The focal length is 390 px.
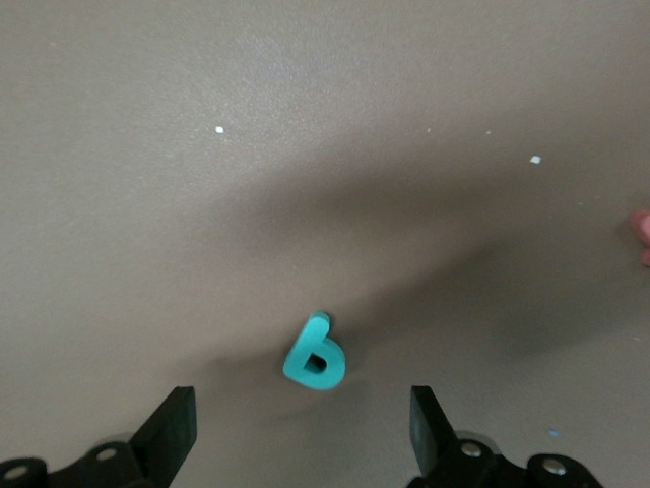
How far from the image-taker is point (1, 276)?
167mm

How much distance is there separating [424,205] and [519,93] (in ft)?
0.18

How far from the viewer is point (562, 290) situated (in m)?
0.17

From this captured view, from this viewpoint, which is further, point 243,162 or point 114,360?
point 114,360

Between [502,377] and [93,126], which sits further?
[502,377]

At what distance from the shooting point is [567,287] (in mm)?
167

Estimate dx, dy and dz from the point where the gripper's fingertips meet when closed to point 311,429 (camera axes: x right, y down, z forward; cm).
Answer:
(0.2, 2.3, 2.0)

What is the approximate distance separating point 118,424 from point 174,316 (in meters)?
0.06

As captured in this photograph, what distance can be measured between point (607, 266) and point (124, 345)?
8.35 inches

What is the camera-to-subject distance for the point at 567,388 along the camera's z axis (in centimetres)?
17.8

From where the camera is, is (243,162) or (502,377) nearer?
(243,162)

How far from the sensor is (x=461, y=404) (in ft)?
0.59

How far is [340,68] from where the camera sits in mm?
147

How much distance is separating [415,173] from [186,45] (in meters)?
0.10

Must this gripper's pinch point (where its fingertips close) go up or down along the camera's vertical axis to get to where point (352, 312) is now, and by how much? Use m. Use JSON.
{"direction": "up", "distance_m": 0.035}

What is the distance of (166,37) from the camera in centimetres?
14.5

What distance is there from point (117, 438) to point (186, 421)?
0.07 m

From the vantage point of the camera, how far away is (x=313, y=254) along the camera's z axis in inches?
6.45

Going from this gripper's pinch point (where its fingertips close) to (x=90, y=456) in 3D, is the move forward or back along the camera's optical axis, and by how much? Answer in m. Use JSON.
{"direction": "back", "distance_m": 0.060}

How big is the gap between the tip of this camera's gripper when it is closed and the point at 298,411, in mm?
22

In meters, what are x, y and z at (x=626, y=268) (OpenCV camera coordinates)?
(0.126, 0.009, 0.165)

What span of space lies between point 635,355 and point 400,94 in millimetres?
155

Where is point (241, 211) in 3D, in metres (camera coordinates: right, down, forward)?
(-0.035, -0.015, 0.160)

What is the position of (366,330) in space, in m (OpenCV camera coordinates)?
(0.017, 0.036, 0.172)

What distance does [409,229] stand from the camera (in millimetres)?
161
